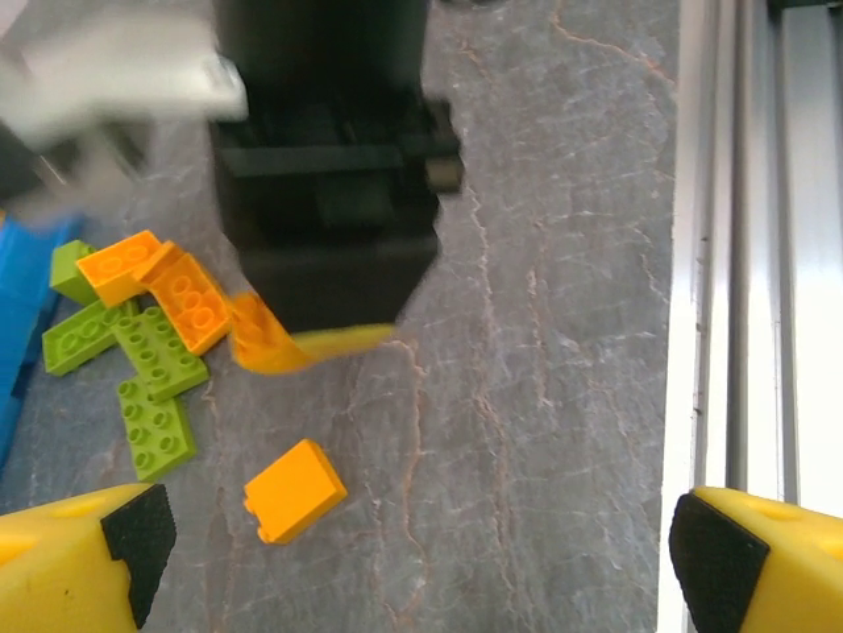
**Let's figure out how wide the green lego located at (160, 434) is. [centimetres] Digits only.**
3.3

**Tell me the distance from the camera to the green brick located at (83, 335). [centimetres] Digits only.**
32.9

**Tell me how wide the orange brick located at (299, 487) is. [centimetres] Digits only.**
4.2

